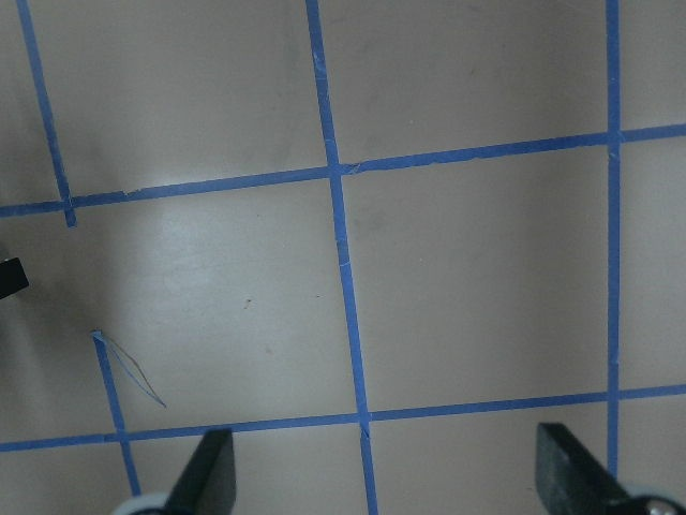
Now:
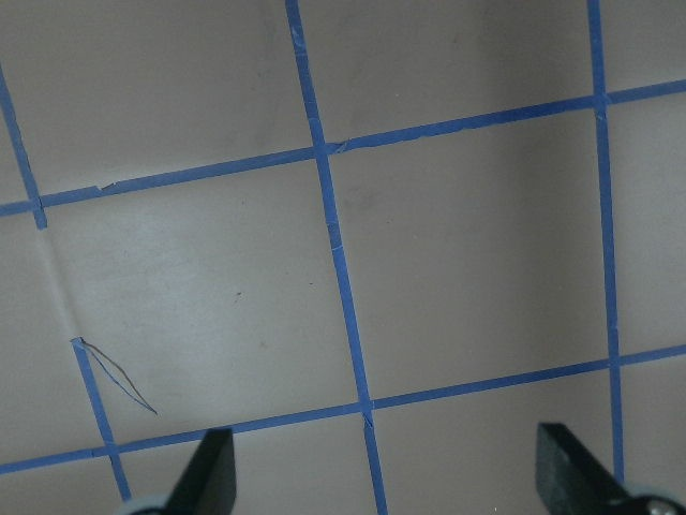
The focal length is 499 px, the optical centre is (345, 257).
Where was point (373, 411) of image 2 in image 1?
[370, 423]
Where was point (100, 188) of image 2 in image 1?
[126, 193]
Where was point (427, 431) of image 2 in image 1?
[421, 447]
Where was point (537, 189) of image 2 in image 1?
[545, 221]
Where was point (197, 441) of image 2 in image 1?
[200, 438]
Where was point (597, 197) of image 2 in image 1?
[605, 233]
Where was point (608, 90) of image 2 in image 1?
[622, 128]
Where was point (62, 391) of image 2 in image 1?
[81, 378]
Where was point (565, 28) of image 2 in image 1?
[583, 65]
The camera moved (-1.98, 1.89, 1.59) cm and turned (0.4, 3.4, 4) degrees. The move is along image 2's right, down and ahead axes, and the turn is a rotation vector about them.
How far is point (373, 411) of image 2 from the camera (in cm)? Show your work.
Match in image 1: (370, 423)
Lens distortion: small
Corrected for the turn = (370, 423) rotated by (-0.4, -3.4, -4) degrees = (352, 425)
Shift in x = 352 - 373 = -21 px
Pixels from centre = 352 - 345 = 7 px
Depth = (focal length × move right - pixels from centre × move ahead) / shift = (499 × (-1.98) - 7 × 1.59) / (-21) = (-988.02 - 11.13) / (-21) = -999.15 / (-21) = 47.6 cm
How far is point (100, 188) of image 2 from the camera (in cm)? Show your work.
Match in image 1: (126, 193)
Lens distortion: small
Corrected for the turn = (126, 193) rotated by (-0.4, -3.4, -4) degrees = (86, 212)
Shift in y = 212 - 188 = 24 px
Pixels from centre = 212 - 257 = -45 px
Depth = (focal length × move down - pixels from centre × move ahead) / shift = (499 × 1.89 - (-45) × 1.59) / 24 = (943.11 - (-71.55)) / 24 = 1014.66 / 24 = 42.3 cm
